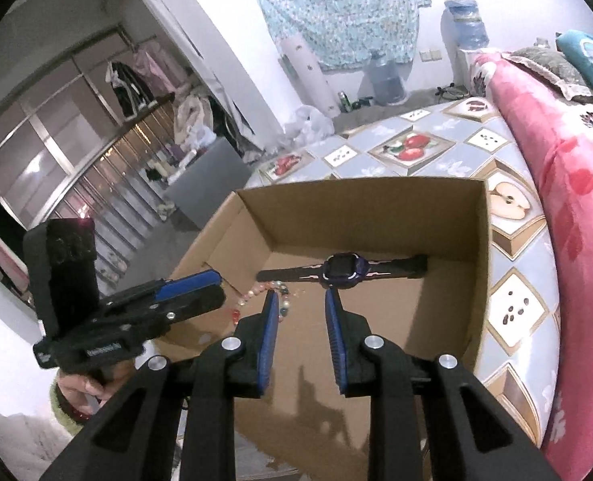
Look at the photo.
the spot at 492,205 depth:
234 millimeters
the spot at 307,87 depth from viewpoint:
1750 millimeters
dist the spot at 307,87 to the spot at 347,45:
511 millimeters
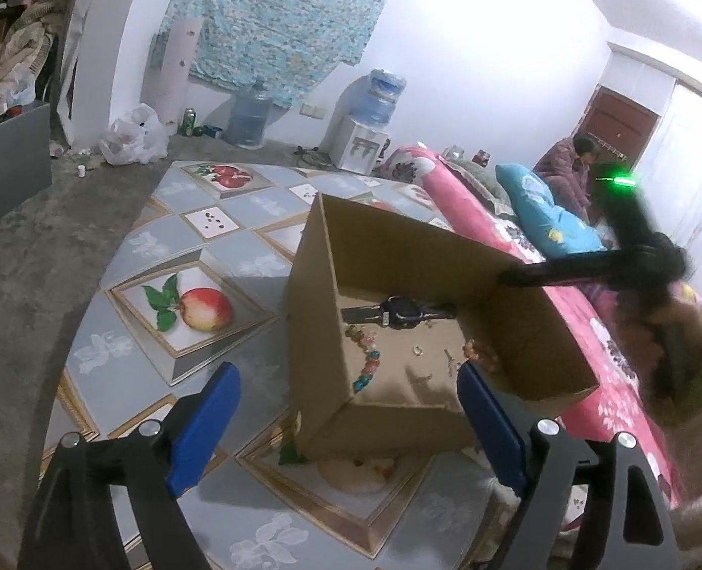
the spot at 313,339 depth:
215 millimeters
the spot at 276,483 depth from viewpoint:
193 millimeters
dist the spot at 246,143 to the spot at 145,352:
1974 millimeters
